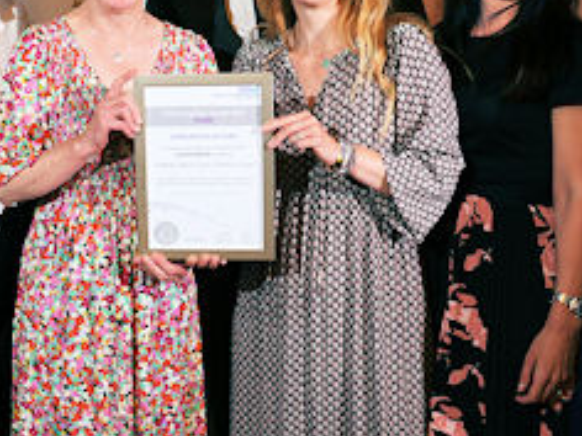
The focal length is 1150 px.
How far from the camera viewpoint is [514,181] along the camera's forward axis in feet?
7.87

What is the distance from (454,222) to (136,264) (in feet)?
2.16

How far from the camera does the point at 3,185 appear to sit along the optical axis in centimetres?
231

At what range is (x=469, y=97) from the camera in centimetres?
242

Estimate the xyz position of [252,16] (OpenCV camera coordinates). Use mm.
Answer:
(-102, -526, 3015)

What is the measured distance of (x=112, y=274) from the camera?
2.33 m

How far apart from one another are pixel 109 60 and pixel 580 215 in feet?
3.22

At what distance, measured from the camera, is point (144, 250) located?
86.9 inches

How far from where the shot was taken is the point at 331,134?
2.28 meters

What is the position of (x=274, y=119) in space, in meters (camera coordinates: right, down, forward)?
(-0.03, -0.19, 2.19)

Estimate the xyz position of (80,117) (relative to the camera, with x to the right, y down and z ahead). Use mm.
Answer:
(-430, -208, 2318)

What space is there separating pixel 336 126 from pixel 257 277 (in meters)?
0.34

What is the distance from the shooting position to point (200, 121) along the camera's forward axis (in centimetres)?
215

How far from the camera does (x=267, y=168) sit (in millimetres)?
2158

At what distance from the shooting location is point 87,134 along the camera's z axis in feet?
7.24

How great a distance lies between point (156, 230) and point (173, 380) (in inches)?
14.8

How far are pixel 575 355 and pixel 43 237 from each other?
1103mm

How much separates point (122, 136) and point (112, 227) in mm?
190
